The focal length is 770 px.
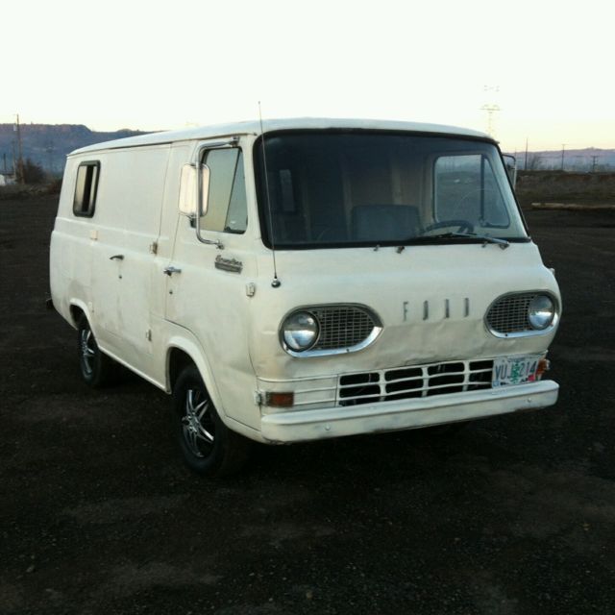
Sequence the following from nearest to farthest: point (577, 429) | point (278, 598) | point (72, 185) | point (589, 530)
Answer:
1. point (278, 598)
2. point (589, 530)
3. point (577, 429)
4. point (72, 185)

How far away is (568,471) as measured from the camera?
16.9 ft

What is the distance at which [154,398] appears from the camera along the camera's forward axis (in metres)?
6.86

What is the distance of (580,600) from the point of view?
141 inches

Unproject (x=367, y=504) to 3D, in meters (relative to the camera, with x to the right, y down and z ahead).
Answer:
(0.36, 1.19, 4.62)

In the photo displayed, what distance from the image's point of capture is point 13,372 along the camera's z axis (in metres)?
7.73

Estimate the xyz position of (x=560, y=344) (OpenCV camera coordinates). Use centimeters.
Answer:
(290, 42, 880)

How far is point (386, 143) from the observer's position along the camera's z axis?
4.82m

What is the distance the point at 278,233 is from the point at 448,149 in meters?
1.43

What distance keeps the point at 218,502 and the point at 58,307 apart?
3.82 meters

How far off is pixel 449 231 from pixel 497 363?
2.87ft

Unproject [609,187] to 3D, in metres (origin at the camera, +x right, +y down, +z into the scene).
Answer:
(19.94, -7.89, 50.69)

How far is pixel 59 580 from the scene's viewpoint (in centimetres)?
378

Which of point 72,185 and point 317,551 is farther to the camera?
point 72,185

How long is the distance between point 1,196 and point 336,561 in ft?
192

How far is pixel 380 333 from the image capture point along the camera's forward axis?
4.27 meters

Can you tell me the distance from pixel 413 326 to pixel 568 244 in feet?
57.2

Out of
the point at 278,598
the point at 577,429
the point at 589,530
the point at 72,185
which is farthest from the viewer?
the point at 72,185

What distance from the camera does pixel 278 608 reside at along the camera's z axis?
138 inches

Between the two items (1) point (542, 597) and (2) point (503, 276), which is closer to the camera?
(1) point (542, 597)

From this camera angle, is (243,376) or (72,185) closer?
(243,376)

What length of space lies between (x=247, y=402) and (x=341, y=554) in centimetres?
97

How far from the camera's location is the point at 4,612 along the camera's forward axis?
11.5 feet
